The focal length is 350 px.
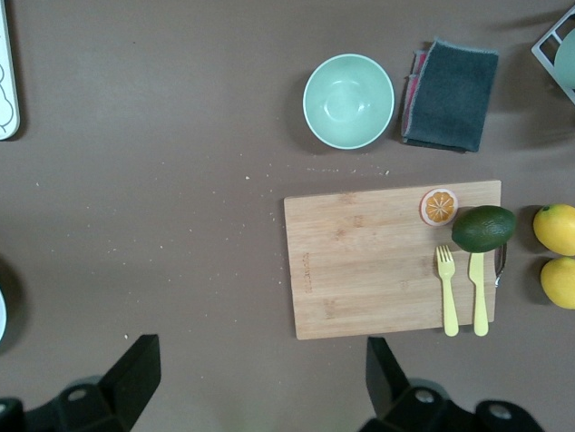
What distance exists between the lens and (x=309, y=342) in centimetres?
59.4

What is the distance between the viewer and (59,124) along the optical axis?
518 millimetres

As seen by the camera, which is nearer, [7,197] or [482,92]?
[482,92]

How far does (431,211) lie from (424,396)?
0.466 m

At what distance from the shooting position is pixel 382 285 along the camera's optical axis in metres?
0.558

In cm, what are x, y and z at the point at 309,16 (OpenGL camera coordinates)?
(3.1, 27.9, -49.0)

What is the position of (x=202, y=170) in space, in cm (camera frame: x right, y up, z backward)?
(-12.8, 6.9, -53.3)

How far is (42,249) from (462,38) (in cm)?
71.4

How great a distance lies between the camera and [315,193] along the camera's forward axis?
54.1 centimetres

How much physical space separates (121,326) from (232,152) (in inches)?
13.69

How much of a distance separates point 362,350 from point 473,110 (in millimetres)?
419

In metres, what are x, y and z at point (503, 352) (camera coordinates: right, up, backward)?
(0.376, -0.237, -0.600)

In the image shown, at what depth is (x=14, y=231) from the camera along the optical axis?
552mm

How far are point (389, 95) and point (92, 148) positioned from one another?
0.437m

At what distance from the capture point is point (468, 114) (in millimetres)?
500

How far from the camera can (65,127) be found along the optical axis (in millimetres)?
519

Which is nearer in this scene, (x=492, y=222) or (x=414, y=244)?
(x=492, y=222)

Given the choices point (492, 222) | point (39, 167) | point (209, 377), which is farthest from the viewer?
point (209, 377)

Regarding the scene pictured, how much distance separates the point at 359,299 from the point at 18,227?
553 millimetres

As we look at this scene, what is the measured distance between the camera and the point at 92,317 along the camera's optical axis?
583 millimetres

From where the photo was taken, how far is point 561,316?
1.924 ft

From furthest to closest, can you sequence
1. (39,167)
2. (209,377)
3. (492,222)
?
1. (209,377)
2. (39,167)
3. (492,222)

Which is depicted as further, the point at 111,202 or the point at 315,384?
the point at 315,384
